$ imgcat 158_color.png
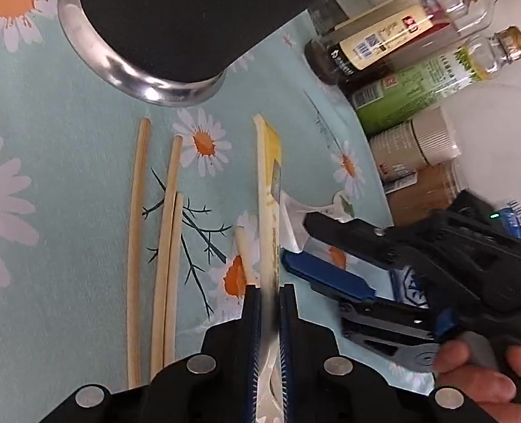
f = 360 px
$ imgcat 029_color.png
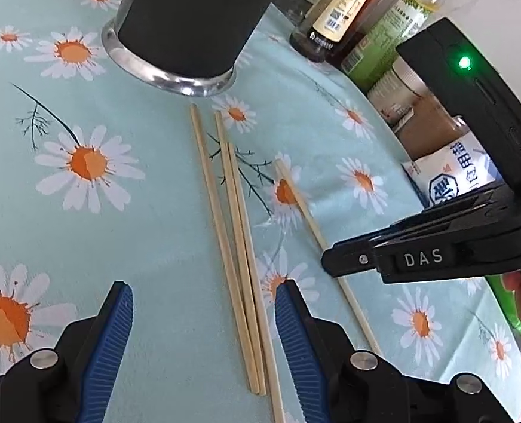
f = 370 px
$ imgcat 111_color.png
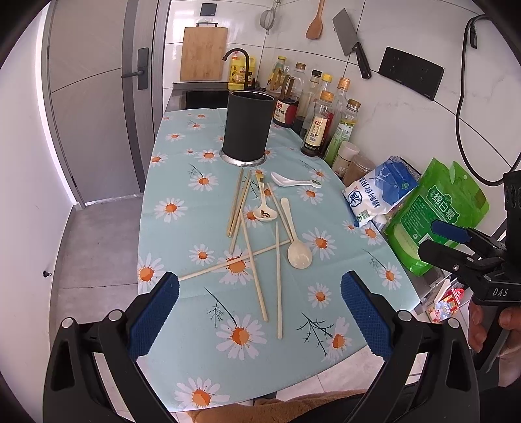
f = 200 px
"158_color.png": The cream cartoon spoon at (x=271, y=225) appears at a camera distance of 13 cm.
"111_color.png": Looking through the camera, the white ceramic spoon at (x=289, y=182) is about 45 cm away.
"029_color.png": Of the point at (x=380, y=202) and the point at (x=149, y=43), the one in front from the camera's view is the point at (x=149, y=43).
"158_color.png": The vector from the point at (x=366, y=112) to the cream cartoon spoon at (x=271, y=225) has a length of 27 cm.
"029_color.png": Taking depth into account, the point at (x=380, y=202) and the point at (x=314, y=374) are 26 cm apart.
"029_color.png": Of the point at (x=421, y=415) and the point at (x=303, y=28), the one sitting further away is the point at (x=303, y=28).
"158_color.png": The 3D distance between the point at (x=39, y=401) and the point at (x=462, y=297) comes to 21 cm.
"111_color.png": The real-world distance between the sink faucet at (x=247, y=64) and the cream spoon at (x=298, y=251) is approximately 108 cm.
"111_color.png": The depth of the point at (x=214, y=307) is 24 cm.
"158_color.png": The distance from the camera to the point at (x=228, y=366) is 8 cm.
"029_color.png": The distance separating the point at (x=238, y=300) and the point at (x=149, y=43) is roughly 19 cm.
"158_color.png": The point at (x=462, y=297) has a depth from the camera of 17 cm.
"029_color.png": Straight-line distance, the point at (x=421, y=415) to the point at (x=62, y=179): 19 cm.
